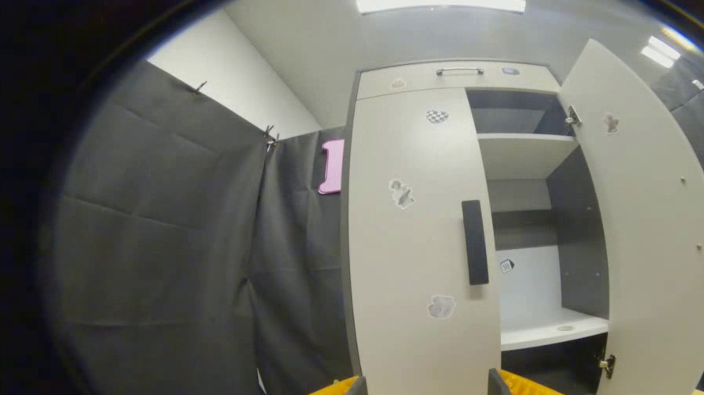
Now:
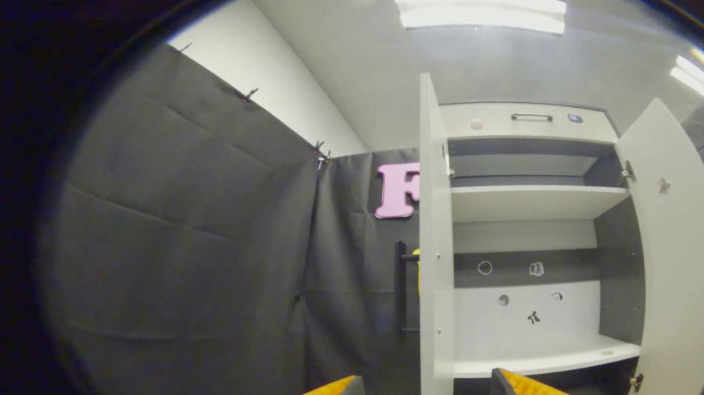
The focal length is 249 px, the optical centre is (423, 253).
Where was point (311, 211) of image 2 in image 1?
[258, 193]
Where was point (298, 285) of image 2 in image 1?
[246, 268]
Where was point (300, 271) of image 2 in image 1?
[248, 254]
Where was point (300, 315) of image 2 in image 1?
[250, 300]
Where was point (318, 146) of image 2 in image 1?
[267, 130]
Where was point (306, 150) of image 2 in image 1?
[255, 135]
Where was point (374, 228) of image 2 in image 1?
[317, 204]
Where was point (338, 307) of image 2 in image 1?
[286, 289]
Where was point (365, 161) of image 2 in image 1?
[311, 139]
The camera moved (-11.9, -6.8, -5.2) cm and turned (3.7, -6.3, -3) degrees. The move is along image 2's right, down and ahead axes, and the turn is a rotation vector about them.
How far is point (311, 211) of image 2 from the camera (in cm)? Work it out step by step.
In image 1: (258, 193)
Lens distortion: too large to triangulate
Depth ≈ 122.6 cm
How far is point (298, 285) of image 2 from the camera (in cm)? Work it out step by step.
In image 1: (246, 268)
Lens distortion: too large to triangulate
Depth ≈ 107.0 cm
